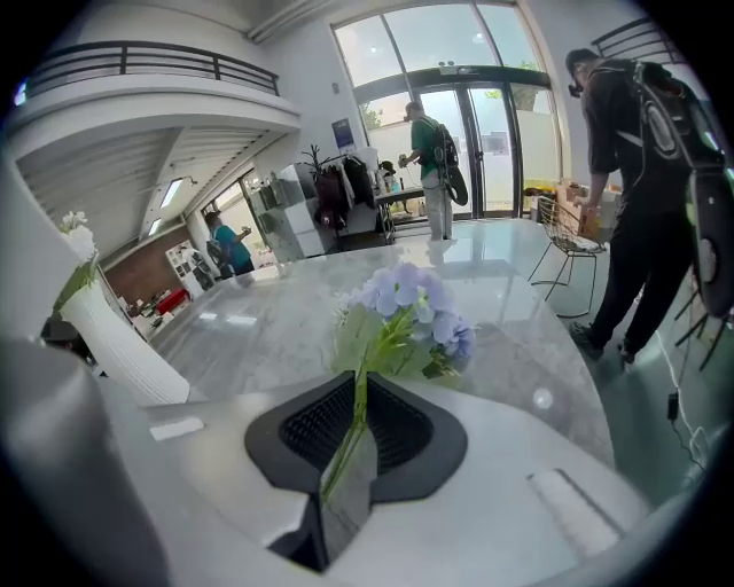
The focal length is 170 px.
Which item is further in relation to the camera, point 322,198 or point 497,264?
point 322,198

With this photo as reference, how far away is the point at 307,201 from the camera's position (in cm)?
270.2

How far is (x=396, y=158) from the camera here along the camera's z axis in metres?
2.607

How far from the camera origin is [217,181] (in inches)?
126.92

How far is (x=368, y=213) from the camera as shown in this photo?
9.485ft

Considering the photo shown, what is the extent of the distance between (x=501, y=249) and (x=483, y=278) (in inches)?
81.48

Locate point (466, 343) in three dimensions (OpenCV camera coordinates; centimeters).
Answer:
(8.6, 4.6, 12.9)

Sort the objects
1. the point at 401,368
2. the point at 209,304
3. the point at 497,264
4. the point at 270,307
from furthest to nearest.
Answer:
the point at 209,304 > the point at 270,307 > the point at 497,264 > the point at 401,368

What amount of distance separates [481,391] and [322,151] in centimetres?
353.8

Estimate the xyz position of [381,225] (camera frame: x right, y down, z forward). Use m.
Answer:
(0.301, -1.038, 2.765)

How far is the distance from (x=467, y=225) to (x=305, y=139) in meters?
3.216

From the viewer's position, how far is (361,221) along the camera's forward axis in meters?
3.035

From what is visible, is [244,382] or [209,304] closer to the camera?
[244,382]

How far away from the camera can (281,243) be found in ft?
11.007

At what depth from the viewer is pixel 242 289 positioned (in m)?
0.536

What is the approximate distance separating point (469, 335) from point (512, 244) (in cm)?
244.2

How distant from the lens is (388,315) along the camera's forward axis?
0.436 ft
